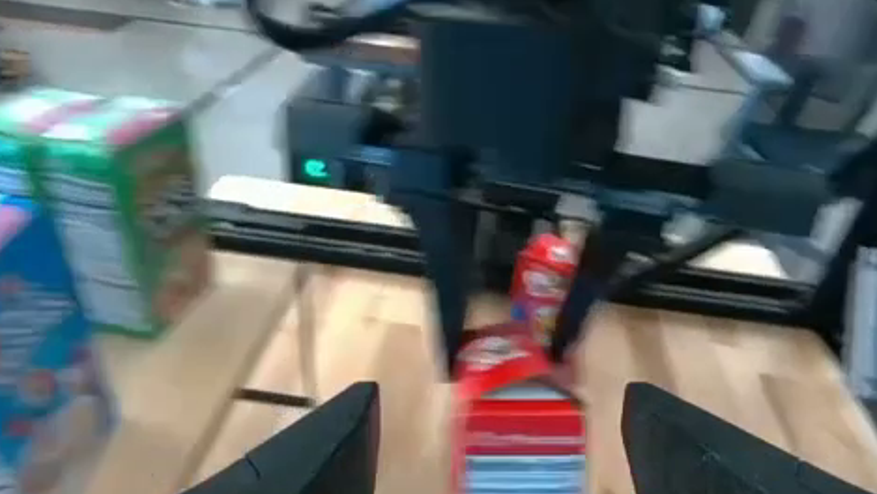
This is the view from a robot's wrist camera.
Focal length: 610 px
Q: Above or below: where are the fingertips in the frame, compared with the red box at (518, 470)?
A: above
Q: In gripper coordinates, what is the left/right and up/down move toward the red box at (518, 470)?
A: right 0.9 centimeters / down 5.6 centimeters
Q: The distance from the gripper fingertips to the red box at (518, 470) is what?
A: 8.4 centimeters
